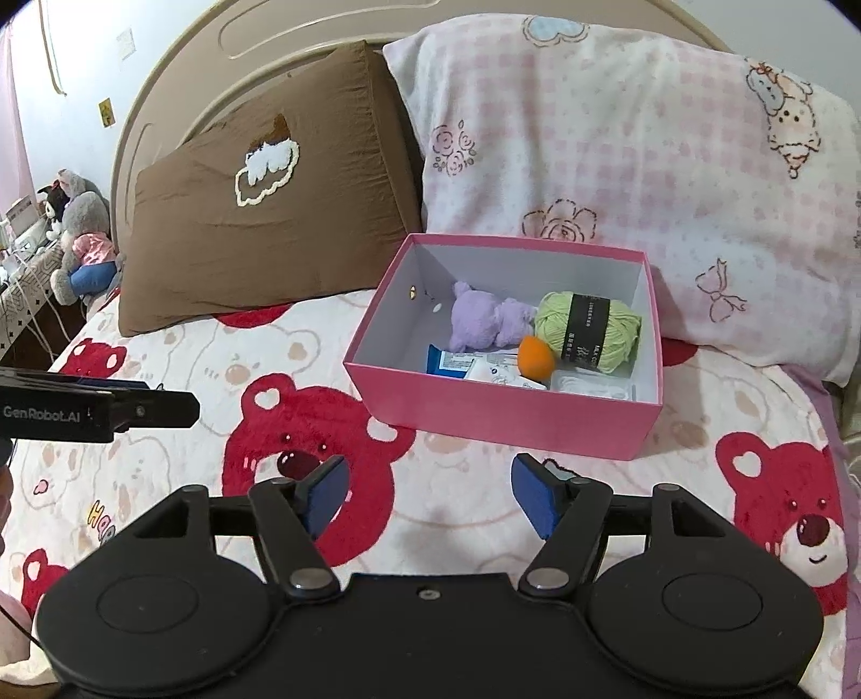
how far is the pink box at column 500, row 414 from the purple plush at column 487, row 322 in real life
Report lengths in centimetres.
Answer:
14.3 cm
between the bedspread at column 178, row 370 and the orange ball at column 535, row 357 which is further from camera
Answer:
The bedspread
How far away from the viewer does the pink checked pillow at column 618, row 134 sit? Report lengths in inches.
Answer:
13.9 in
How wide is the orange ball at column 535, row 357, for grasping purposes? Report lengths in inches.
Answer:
1.7 in
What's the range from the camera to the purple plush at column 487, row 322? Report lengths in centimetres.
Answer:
46.2 cm
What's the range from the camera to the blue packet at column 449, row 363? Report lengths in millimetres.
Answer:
443 mm
